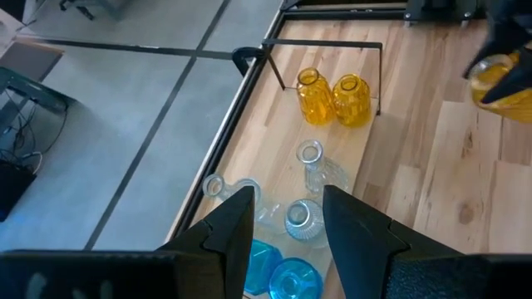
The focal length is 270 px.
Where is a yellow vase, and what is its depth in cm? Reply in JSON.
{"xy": [352, 102], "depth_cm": 43.1}
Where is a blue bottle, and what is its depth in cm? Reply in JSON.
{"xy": [296, 283], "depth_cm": 33.5}
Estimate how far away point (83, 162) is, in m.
2.153
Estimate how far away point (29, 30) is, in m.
3.777
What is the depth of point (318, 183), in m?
0.424
